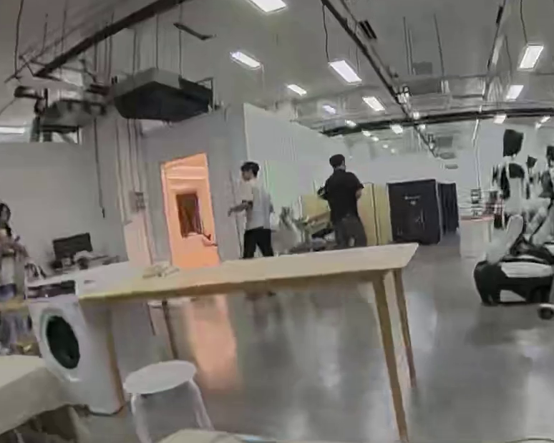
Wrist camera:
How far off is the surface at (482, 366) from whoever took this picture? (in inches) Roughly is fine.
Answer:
80in
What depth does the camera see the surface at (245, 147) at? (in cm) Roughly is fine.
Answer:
701cm
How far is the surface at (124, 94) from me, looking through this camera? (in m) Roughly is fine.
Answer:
6.28m
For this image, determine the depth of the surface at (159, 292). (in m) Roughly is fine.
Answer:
1.90m
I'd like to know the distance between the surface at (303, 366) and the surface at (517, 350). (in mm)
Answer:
1443mm
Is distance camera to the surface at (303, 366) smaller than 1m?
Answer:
no
